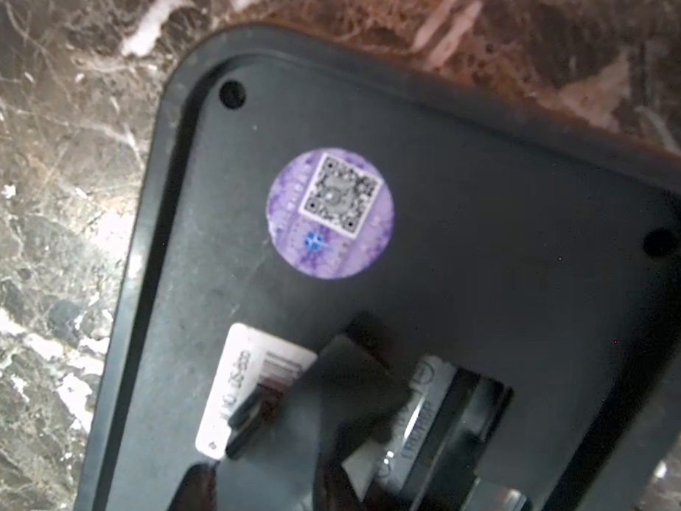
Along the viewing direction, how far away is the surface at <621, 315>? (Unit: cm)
It's 9.7 cm away.

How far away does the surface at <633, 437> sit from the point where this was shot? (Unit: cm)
10.0 cm or so.

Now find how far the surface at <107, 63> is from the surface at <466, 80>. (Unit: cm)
8.9 cm or so.

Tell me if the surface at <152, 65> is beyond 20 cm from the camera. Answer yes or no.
no

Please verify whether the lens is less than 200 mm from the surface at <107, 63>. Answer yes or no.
yes

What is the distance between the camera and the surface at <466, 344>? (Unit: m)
The depth is 0.100 m.

